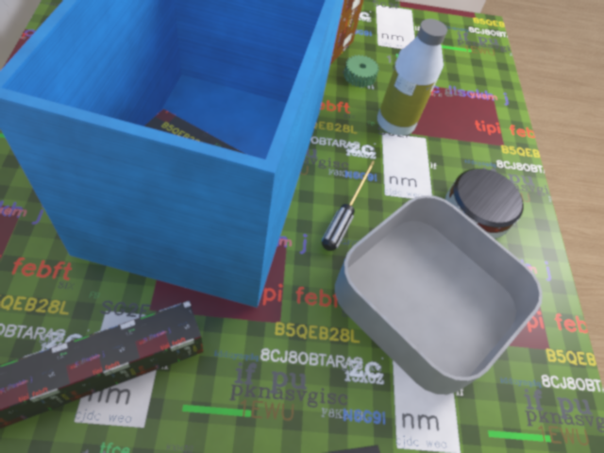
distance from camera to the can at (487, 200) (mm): 573
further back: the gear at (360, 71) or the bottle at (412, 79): gear
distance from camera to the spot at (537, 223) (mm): 610
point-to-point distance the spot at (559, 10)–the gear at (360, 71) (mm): 1931
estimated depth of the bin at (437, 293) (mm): 536
